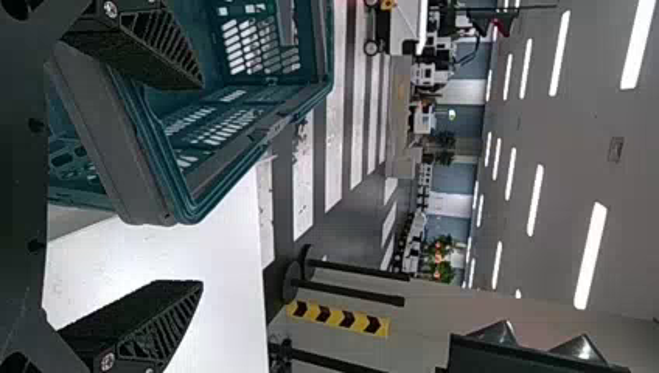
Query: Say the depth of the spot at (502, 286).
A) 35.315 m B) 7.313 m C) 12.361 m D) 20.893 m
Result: B) 7.313 m
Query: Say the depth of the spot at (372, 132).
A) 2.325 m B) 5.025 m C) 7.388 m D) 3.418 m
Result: B) 5.025 m
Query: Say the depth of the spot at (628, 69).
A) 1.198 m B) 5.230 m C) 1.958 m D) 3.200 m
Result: D) 3.200 m
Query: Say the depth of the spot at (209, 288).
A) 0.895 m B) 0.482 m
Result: B) 0.482 m
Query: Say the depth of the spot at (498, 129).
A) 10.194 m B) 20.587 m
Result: A) 10.194 m
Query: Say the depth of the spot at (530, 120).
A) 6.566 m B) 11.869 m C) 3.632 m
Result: A) 6.566 m
